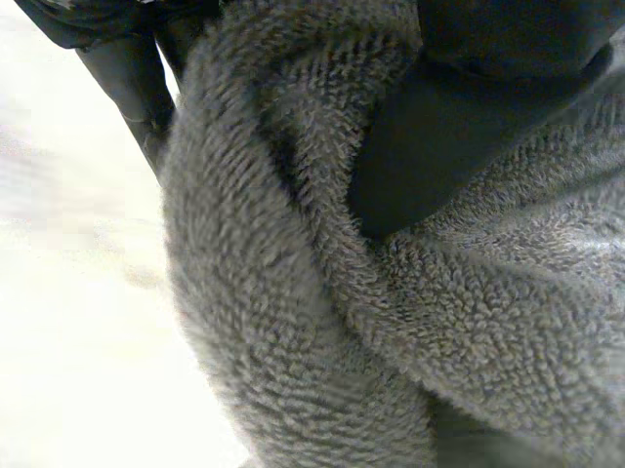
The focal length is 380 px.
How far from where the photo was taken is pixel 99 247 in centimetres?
54.5

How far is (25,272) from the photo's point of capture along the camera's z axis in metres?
0.489

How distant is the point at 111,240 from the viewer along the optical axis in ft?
1.828

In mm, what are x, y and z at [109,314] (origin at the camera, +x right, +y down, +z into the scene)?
(-292, 111, 546)

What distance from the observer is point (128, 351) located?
1.822 feet

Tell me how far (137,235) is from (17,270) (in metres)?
0.153

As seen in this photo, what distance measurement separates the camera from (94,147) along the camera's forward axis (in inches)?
21.80

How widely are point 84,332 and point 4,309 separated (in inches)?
3.77

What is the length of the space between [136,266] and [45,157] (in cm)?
19.0

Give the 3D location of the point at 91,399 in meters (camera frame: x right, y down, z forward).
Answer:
(-0.304, 0.222, 0.520)

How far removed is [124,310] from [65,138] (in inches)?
10.11

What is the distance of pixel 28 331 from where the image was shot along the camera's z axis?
485mm

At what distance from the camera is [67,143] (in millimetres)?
533

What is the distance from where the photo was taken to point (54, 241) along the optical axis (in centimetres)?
51.2
